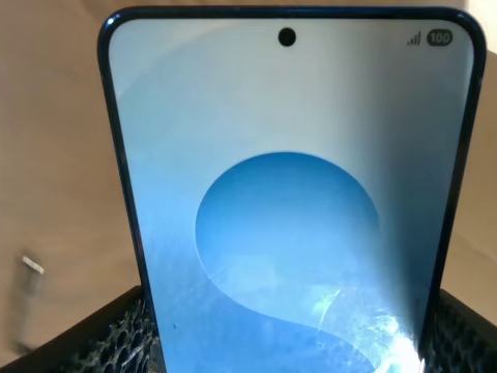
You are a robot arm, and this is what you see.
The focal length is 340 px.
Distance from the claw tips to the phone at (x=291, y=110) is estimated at 6cm.
